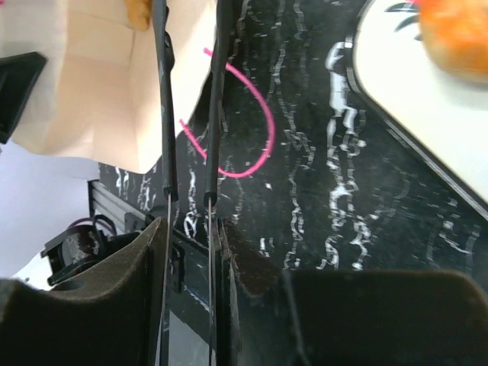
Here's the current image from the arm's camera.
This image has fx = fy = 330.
The croissant at column 476, row 30, as compared with the paper bag at column 92, row 113, is found further to the right in the image.
Camera depth of the croissant at column 476, row 30 relative to the paper bag at column 92, row 113: closer.
